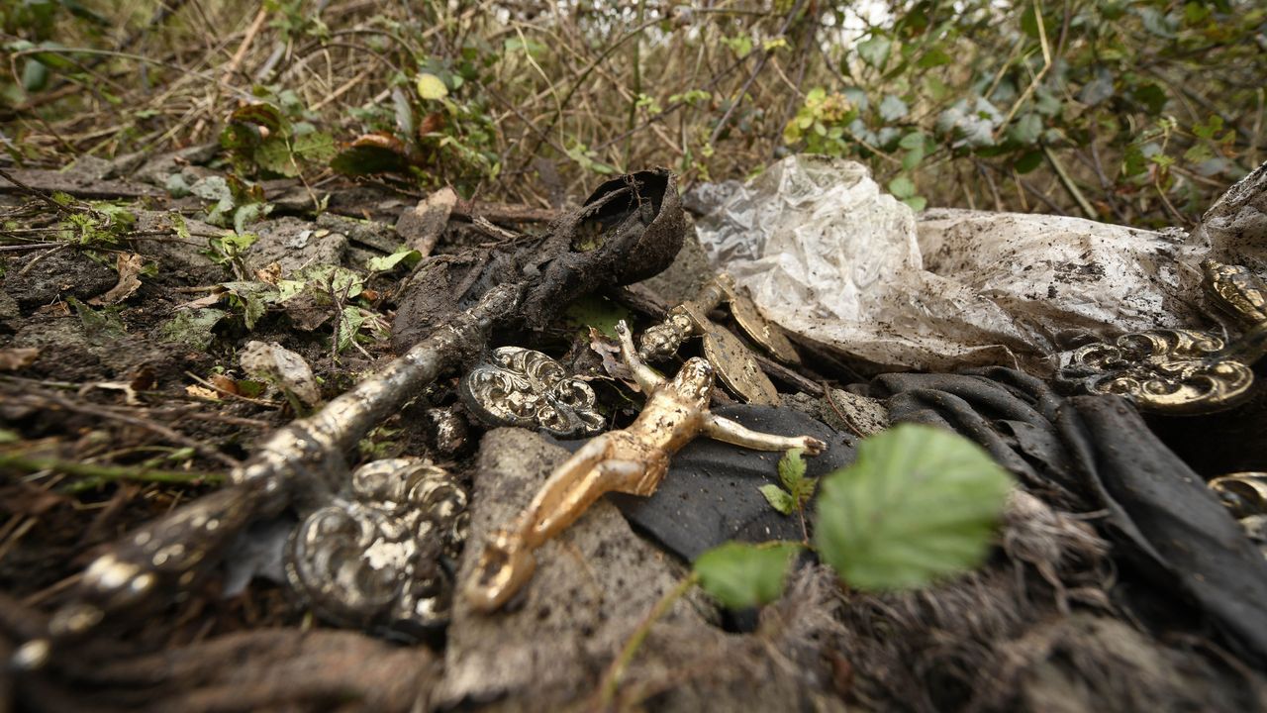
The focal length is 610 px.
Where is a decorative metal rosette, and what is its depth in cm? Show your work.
Location: (1162, 370)
Opposite edges: (1061, 363), (1253, 378)
Apparent span = √((1253 − 1061)² + (378 − 363)²) = 193 px
Actual span ≈ 10.5 cm
Depth = focal length × actual span / apparent span = 610 × 10.5 / 193 = 33.2 cm
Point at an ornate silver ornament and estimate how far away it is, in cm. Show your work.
Location: (381, 549)
Opposite edges: (313, 610), (455, 482)
Apparent span = √((455 − 313)² + (610 − 482)²) = 191 px
Actual span ≈ 8.0 cm
Depth = focal length × actual span / apparent span = 610 × 8.0 / 191 = 25.5 cm
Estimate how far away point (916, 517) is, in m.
0.193
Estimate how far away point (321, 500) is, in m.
0.263
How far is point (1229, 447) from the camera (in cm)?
32.5
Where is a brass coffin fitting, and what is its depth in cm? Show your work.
Location: (616, 468)
Opposite edges: (466, 585), (713, 387)
Apparent span = √((713 − 466)² + (585 − 387)²) = 317 px
Actual span ≈ 15.1 cm
Depth = focal length × actual span / apparent span = 610 × 15.1 / 317 = 29.1 cm
